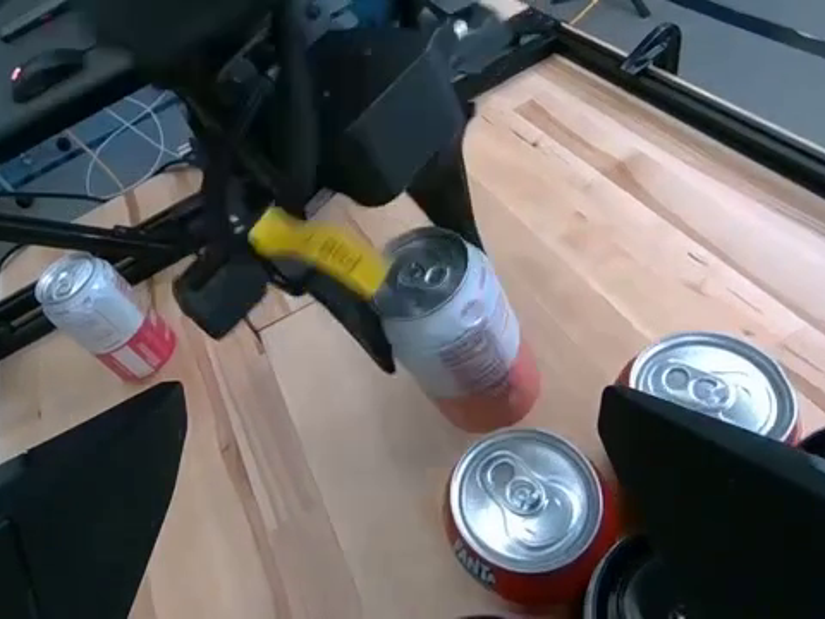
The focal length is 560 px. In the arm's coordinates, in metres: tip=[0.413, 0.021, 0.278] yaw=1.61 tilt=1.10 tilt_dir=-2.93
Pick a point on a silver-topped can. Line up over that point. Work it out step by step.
Silver-topped can: pixel (705, 370)
Where the gripper would land: (494, 572)
Error right in the image ≈ 0.093 m
Error up in the image ≈ 0.064 m
Image right, in the arm's axes = (cos(yaw), sin(yaw)) = (cos(1.61), sin(1.61)) = (-0.039, 0.999)
Image up, in the arm's axes = (-sin(yaw), cos(yaw)) = (-0.999, -0.039)
Move = error right × image right + error up × image up = 0.093 × (-0.039, 0.999) + 0.064 × (-0.999, -0.039) = (-0.068, 0.090) m
New position = tip + move = (0.413, 0.021) + (-0.068, 0.090) = (0.345, 0.111) m
Length of the move = √((-0.068)² + 0.090²) = 0.113 m
Lined up before moving (within 0.02 m)? 0.113 ≥ 0.02, so no
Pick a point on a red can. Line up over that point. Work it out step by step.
Red can: pixel (533, 508)
Where the gripper would land: (494, 572)
Error right in the image ≈ 0.018 m
Error up in the image ≈ 0.020 m
Image right, in the arm's axes = (cos(yaw), sin(yaw)) = (cos(1.61), sin(1.61)) = (-0.039, 0.999)
Image up, in the arm's axes = (-sin(yaw), cos(yaw)) = (-0.999, -0.039)
Move = error right × image right + error up × image up = 0.018 × (-0.039, 0.999) + 0.020 × (-0.999, -0.039) = (-0.021, 0.017) m
New position = tip + move = (0.413, 0.021) + (-0.021, 0.017) = (0.392, 0.038) m
Length of the move = √((-0.021)² + 0.017²) = 0.027 m
Lined up before moving (within 0.02 m)? 0.027 ≥ 0.02, so no
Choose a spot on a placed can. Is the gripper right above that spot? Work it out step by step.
Placed can: pixel (81, 291)
Where the gripper would land: (494, 572)
Error right in the image ≈ -0.291 m
Error up in the image ≈ 0.242 m
Image right, in the arm's axes = (cos(yaw), sin(yaw)) = (cos(1.61), sin(1.61)) = (-0.039, 0.999)
Image up, in the arm's axes = (-sin(yaw), cos(yaw)) = (-0.999, -0.039)
Move = error right × image right + error up × image up = -0.291 × (-0.039, 0.999) + 0.242 × (-0.999, -0.039) = (-0.230, -0.300) m
New position = tip + move = (0.413, 0.021) + (-0.230, -0.300) = (0.183, -0.279) m
Length of the move = √((-0.230)² + (-0.300)²) = 0.378 m
Lined up (within 0.02 m)? 0.378 ≥ 0.02, so no
